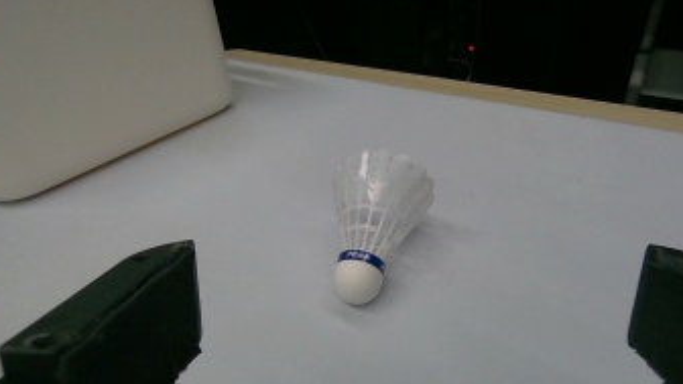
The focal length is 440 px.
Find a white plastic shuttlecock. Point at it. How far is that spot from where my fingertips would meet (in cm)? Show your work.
Where the fingertips would meet: at (403, 255), depth ≈ 11.2 cm
White plastic shuttlecock: at (383, 185), depth ≈ 23.9 cm
Forward = object depth − fingertip depth = 23.9 − 11.2 = 12.7 cm
Right of the fingertips ≈ -0.1 cm
Down from the fingertips ≈ -2.8 cm
Straight-line distance = √(forward² + right² + down²) = √(12.7² + (-0.1)² + (-2.8)²) = 13.0 cm
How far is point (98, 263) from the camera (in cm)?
27.8
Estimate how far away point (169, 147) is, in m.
0.40
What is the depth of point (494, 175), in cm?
31.2
